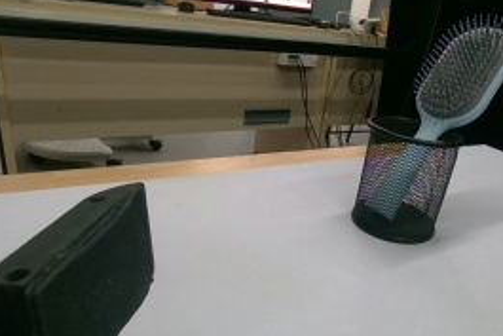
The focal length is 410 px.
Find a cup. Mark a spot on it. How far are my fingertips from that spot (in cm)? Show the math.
Where the fingertips would meet: pixel (335, 200), depth ≈ 11.4 cm
Cup: pixel (407, 168), depth ≈ 35.9 cm
Ahead = object depth − fingertip depth = 35.9 − 11.4 = 24.5 cm
Right of the fingertips ≈ 8.3 cm
Down from the fingertips ≈ -1.2 cm
Straight-line distance = √(ahead² + right² + down²) = √(24.5² + 8.3² + (-1.2)²) = 25.9 cm
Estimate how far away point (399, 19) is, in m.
1.533
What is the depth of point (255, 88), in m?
1.596
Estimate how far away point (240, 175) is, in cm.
48.4
